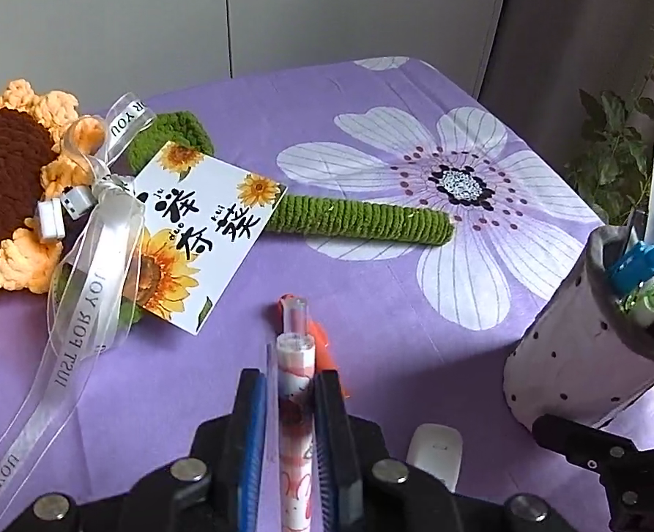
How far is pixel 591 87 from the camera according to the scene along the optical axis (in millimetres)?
685

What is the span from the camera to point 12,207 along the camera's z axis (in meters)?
0.224

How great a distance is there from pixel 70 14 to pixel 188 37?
172 millimetres

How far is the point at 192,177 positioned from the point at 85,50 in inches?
15.56

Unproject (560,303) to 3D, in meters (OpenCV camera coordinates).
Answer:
(0.108, 0.017, 0.187)

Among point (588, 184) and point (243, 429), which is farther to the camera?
point (588, 184)

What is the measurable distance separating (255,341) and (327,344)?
3.9 centimetres

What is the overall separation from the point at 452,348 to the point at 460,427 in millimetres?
48

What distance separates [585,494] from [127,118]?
36.6cm

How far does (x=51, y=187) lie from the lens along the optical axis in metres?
0.236

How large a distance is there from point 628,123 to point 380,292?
0.512m

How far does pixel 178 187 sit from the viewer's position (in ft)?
0.861

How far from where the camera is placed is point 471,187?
339 mm

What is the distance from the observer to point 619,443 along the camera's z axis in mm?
157

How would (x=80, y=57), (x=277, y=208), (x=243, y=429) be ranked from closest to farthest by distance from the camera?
(x=243, y=429) < (x=277, y=208) < (x=80, y=57)

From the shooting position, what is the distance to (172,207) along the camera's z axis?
254mm

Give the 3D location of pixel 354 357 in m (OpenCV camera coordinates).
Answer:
(0.015, 0.049, 0.239)

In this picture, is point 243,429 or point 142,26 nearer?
point 243,429

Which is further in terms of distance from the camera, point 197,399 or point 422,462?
point 197,399

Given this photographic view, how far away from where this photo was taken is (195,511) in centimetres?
7.0

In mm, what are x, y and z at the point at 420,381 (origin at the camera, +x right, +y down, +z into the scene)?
(51, 61, 232)

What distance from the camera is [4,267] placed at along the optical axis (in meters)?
0.217

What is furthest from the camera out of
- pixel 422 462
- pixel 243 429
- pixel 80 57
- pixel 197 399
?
pixel 80 57
